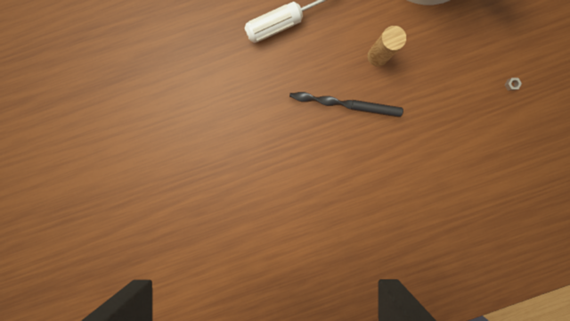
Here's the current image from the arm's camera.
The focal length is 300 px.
Input: What depth would a depth sensor at the camera report for the cylinder seen at 386,45, in millimeters? A rough figure will do. Answer in JSON.
Output: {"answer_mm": 223}
Input: Work out how far the nut seen at 516,83 is from the camera's viewpoint. Give it in millimeters. A rough figure will do. Answer in JSON.
Output: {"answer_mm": 260}
Input: Point 32,241 — depth, in millimeters? A rough figure will do. Answer in JSON.
Output: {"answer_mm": 262}
Input: Point 240,113 is less than 600 millimeters from camera, true? Answer in JSON.
Output: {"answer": true}
Input: Give me the depth of the screwdriver seen at 276,20. Give it in millimeters. A rough figure will do. Answer in JSON.
Output: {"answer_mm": 245}
Input: depth of point 77,9
Give it in millimeters. A rough figure will do. Answer in JSON.
Output: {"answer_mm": 262}
